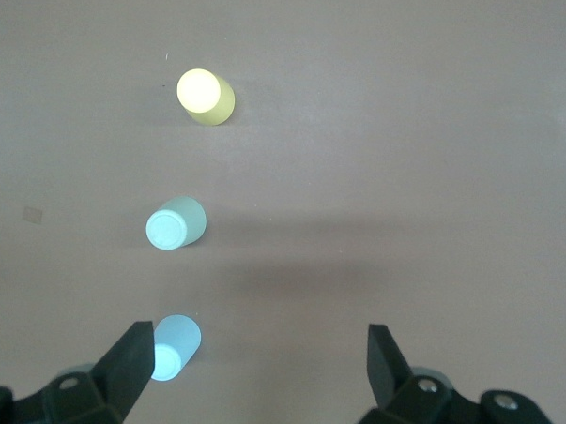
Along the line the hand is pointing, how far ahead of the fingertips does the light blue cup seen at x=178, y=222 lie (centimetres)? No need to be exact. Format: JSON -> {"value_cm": 33}
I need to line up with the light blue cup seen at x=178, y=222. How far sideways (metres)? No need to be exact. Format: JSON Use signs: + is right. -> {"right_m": -0.13}
